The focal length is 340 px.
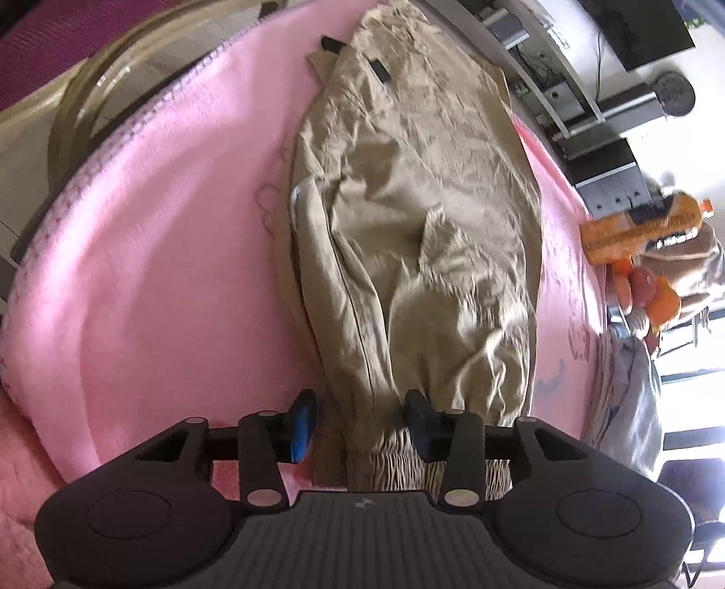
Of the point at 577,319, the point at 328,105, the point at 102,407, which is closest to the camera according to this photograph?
the point at 102,407

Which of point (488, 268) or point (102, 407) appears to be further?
point (488, 268)

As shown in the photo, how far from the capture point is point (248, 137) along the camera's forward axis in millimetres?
160

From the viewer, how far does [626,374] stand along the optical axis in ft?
1.257

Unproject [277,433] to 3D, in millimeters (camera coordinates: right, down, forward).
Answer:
(-26, 32, 94)

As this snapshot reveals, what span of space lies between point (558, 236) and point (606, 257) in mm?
194

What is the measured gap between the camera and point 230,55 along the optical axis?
15.9cm

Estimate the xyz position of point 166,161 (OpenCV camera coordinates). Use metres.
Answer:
(-0.096, -0.078, 0.129)

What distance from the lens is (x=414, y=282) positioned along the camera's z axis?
0.595 ft

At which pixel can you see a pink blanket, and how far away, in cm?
[172, 235], 12.9 cm

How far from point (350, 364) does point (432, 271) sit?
7.9 cm

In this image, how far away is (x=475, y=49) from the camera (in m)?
1.528

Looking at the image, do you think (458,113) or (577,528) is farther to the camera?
(458,113)

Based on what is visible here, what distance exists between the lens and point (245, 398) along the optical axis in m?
0.137

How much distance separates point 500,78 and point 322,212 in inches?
17.22

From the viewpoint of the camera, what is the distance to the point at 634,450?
0.339 metres

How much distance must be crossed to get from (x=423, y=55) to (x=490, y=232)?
21.5 cm

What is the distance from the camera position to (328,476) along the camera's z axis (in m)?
0.143
